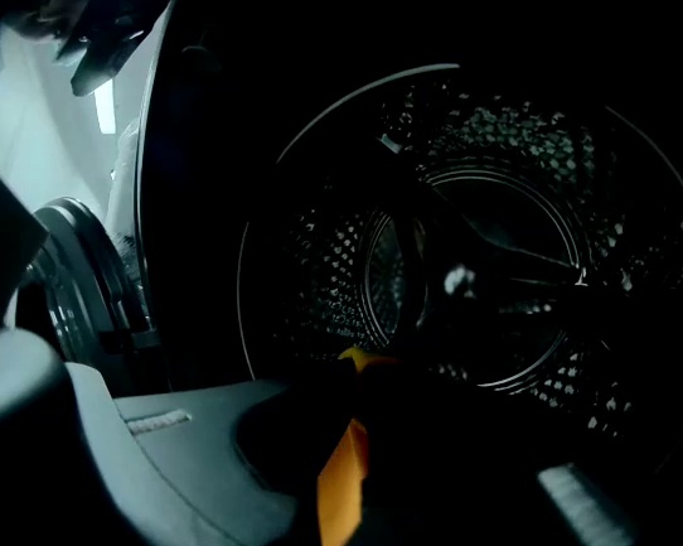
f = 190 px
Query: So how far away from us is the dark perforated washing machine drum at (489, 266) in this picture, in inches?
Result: about 12.5 inches
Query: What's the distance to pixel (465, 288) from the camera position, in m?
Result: about 0.379 metres
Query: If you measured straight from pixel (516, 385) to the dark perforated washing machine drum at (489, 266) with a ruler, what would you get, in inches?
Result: about 10.6 inches
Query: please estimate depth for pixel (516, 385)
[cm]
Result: about 27.5 centimetres
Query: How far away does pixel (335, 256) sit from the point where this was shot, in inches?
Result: about 17.2 inches
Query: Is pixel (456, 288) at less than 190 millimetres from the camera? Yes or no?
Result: no
